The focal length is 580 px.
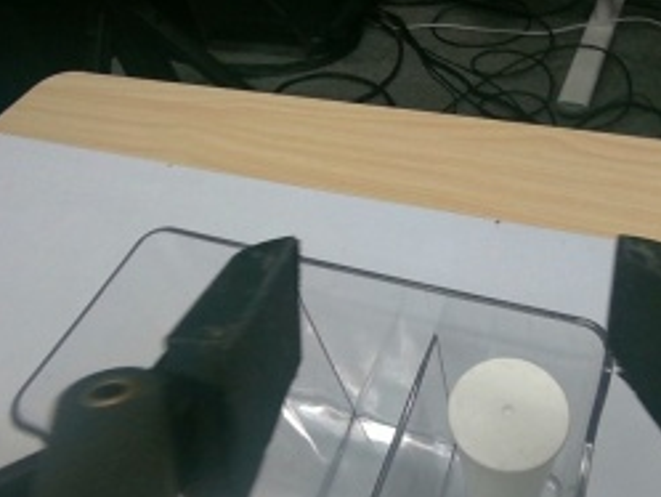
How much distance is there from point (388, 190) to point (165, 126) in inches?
7.11

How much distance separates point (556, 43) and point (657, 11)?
1.001ft

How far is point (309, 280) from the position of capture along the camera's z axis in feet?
0.52

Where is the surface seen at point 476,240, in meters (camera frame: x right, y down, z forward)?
(0.070, -0.004, 0.270)

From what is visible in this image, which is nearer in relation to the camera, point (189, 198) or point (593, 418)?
point (593, 418)

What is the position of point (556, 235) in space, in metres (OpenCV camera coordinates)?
(0.106, -0.006, 0.261)

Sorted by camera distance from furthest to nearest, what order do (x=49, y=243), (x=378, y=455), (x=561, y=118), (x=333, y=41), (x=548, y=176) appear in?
(x=333, y=41), (x=561, y=118), (x=49, y=243), (x=548, y=176), (x=378, y=455)

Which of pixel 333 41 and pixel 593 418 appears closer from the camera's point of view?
pixel 593 418

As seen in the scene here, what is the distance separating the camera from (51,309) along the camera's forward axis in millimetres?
306

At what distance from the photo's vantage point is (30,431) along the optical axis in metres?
0.14

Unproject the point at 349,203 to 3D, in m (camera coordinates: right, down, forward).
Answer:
(0.011, -0.024, 0.306)

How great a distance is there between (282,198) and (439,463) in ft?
0.55

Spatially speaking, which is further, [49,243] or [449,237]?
[49,243]

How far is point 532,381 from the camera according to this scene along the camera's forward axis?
0.13 metres

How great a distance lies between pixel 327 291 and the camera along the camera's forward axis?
15.8 cm

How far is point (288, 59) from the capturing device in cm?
157.5

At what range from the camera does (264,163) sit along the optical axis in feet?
1.22

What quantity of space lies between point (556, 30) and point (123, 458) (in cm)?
159.8

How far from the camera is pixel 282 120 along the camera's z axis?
39.9cm

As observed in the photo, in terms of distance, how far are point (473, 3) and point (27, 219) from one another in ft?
4.96

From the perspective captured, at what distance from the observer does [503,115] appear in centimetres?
127.1

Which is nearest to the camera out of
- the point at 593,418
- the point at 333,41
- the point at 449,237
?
the point at 593,418

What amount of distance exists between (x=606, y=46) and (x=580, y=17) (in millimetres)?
168
